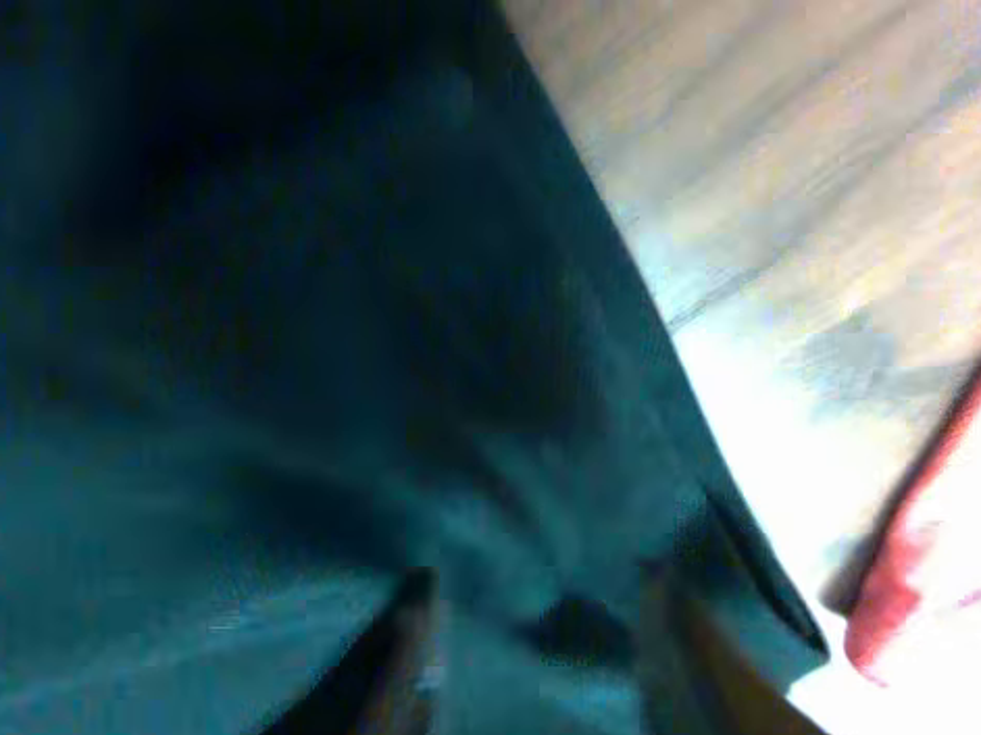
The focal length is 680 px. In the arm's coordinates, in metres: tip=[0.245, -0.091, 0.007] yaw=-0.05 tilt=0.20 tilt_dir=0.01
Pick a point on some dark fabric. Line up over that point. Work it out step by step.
Dark fabric: pixel (278, 373)
Spot straight below the gripper: (511, 539)
Offset right in the image: about -0.033 m
Offset up in the image: about 0.032 m
Image right, in the arm's axes = (cos(yaw), sin(yaw)) = (cos(-0.05), sin(-0.05)) = (0.999, -0.050)
Image up, in the arm's axes = (-sin(yaw), cos(yaw)) = (0.050, 0.999)
Move = offset right * image right + offset up * image up = -0.033 * (0.999, -0.050) + 0.032 * (0.050, 0.999) = (-0.031, 0.034) m
Target = tip + move = (0.245, -0.091) + (-0.031, 0.034) = (0.214, -0.057) m
Length of the move = sqrt((-0.031)^2 + 0.034^2) = 0.046 m
Lined up before the move (within 0.02 m)? 0.046 >= 0.02, so no
